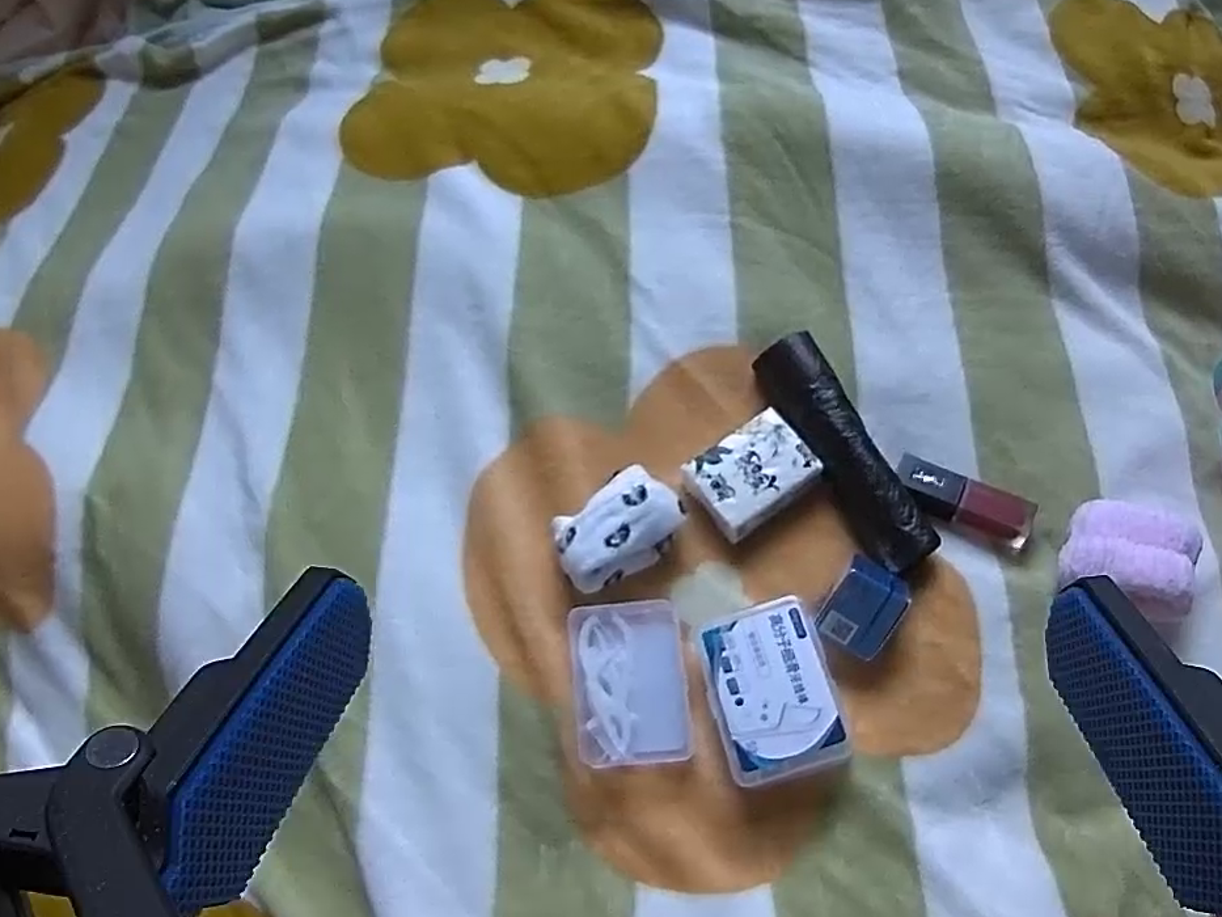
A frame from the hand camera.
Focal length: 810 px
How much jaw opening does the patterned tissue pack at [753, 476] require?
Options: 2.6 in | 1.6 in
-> 2.6 in
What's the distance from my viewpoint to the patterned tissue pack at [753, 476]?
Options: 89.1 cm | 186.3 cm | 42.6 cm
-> 42.6 cm
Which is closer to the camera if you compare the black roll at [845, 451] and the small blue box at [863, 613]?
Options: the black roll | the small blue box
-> the small blue box
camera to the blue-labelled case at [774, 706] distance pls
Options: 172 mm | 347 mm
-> 347 mm
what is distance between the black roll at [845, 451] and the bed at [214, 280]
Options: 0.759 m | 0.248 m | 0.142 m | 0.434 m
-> 0.434 m
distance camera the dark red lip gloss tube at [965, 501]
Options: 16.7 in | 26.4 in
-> 16.7 in
